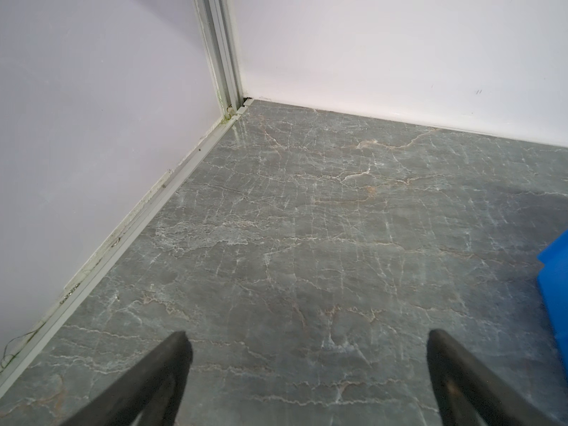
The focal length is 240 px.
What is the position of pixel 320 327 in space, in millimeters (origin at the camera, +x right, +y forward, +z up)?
(29, 188, -84)

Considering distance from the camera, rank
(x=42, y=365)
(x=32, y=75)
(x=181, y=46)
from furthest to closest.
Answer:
(x=181, y=46), (x=32, y=75), (x=42, y=365)

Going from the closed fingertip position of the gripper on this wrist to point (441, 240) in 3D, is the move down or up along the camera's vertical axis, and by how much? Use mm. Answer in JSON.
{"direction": "up", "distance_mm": 24}

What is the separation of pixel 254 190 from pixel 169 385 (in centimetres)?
21.7

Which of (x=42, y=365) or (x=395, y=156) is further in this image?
(x=395, y=156)

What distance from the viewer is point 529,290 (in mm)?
189

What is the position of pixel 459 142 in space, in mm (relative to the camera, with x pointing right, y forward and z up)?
(249, 319, 94)

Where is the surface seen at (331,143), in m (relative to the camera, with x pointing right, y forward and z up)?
(0.068, 0.334, 0.092)

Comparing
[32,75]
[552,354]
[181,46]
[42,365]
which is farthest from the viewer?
[181,46]

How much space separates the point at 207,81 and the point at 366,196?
0.316m

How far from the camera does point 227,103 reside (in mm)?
447

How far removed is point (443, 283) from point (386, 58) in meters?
0.304

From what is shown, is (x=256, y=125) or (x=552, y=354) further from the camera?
(x=256, y=125)

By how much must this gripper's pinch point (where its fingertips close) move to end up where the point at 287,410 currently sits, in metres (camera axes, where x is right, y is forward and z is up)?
(-0.004, 0.065, -0.072)

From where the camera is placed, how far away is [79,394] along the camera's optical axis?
17.8 cm

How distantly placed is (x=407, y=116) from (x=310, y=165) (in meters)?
0.198

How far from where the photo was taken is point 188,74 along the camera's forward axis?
36.6 cm

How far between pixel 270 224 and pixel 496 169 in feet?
0.952

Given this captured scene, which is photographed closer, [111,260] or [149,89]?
[111,260]

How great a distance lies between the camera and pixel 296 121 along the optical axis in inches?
14.81

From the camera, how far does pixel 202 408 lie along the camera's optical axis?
0.543 feet

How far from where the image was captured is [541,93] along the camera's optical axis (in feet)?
0.977

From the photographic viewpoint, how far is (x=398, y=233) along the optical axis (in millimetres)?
235

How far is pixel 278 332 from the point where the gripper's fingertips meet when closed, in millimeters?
103

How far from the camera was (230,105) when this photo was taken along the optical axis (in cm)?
45.3

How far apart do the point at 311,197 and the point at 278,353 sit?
0.152 meters

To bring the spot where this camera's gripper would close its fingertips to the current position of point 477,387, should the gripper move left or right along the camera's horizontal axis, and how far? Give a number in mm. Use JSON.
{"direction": "right", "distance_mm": 48}
